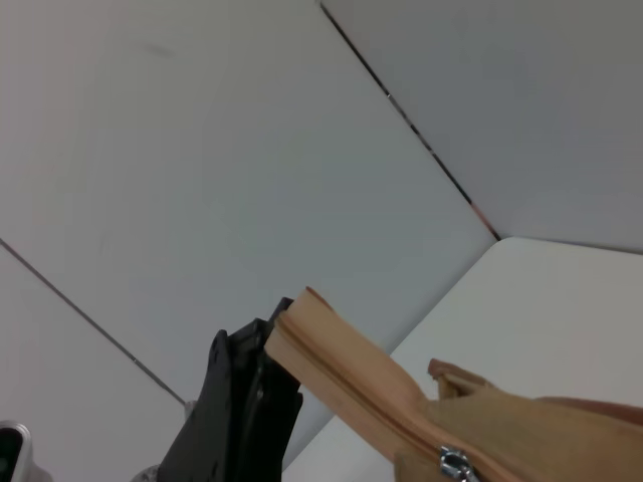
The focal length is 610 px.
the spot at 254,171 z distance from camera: 654 millimetres.
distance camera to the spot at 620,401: 455 millimetres.
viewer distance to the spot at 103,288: 615 millimetres.
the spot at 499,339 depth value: 605 millimetres.
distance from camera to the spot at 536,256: 672 millimetres.
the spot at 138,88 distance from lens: 606 millimetres.
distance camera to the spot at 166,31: 609 millimetres.
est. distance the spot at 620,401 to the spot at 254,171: 406 millimetres.
